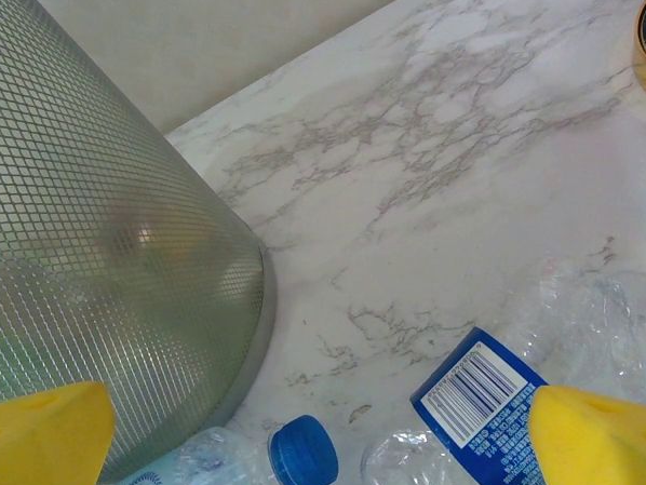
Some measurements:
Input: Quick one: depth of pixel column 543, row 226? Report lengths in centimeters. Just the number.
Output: 23.5
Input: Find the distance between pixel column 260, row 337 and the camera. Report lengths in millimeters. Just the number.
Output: 273
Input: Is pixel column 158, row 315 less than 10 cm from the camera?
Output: No.
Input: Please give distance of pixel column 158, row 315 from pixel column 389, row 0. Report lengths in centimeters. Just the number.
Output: 41.2
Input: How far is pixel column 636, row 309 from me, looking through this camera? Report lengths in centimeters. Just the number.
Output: 19.3
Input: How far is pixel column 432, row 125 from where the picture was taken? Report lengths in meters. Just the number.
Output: 0.317
